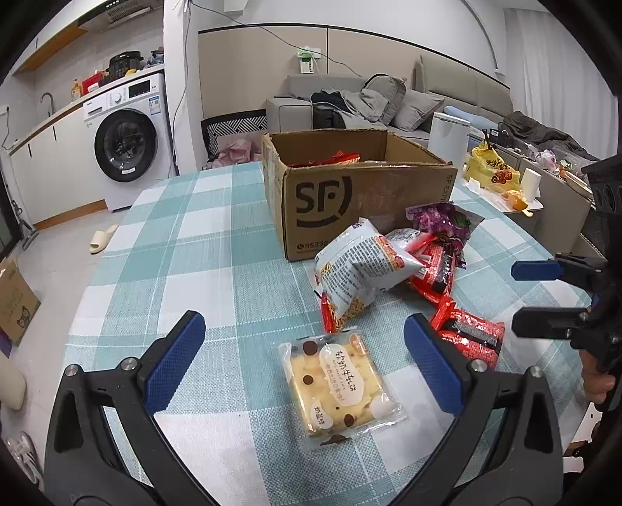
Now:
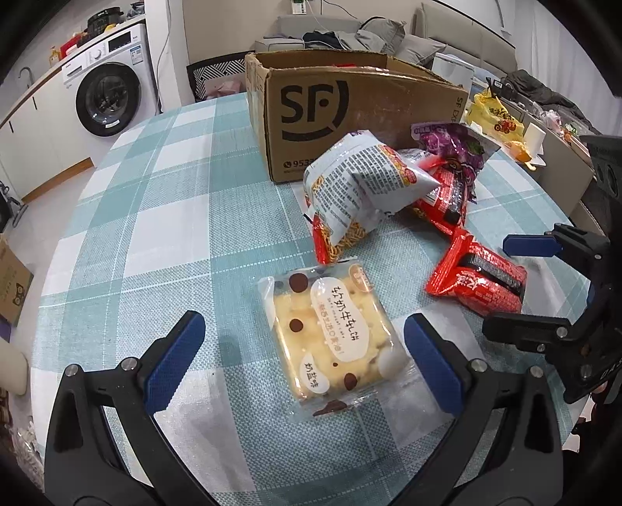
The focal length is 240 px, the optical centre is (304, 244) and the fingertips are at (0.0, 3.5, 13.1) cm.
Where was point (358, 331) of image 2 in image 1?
[356, 384]
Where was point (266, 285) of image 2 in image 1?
[284, 349]
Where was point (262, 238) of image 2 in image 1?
[279, 310]
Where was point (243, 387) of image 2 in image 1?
[265, 426]
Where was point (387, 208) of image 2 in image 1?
[382, 286]
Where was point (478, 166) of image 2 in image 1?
[465, 236]
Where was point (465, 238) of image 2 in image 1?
[449, 305]
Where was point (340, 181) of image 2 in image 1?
[343, 269]
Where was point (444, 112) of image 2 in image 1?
[436, 189]
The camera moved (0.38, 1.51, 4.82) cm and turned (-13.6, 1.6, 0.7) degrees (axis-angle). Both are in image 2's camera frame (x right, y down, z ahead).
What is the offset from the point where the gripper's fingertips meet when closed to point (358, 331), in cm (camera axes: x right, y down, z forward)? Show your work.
In image 1: (356, 384)
Lens distortion: too large to triangulate
Depth by eye ≈ 13.1 cm
Right of the camera ≈ 3.2 cm
Down from the camera ≈ 5.1 cm
Offset = (right, down, depth) - fingertips = (3.2, 5.1, 13.1) - (0.0, 3.5, 13.1) = (3.2, 1.6, 0.0) cm
Would closing now pinch that exact spot? maybe
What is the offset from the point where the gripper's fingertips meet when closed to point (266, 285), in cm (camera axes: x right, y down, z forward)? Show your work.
In image 1: (284, 349)
Lens distortion: small
Corrected for the turn = (284, 349) rotated by (13.6, -1.6, -0.7) degrees = (280, 287)
Shift in x = 280 - 266 = 14 px
Pixels from centre = 280 - 304 = -24 px
Depth = (focal length · move right - pixels from centre · move ahead) / shift = (240 · 0.38 - (-24) · 4.82) / 14 = (91.2 - (-115.68)) / 14 = 206.88 / 14 = 14.8 cm
Right of the camera = (x - centre x) · depth / focal length = (266 - 304) · 14.8 / 240 = -2.3 cm
Down from the camera = (y - centre y) · depth / focal length = (285 - 244) · 14.8 / 240 = 2.5 cm
Offset = (right, down, depth) - fingertips = (-2.3, 2.5, 14.8) - (0.0, 3.5, 13.1) = (-2.3, -1.0, 1.7) cm
Would closing now pinch that exact spot? no
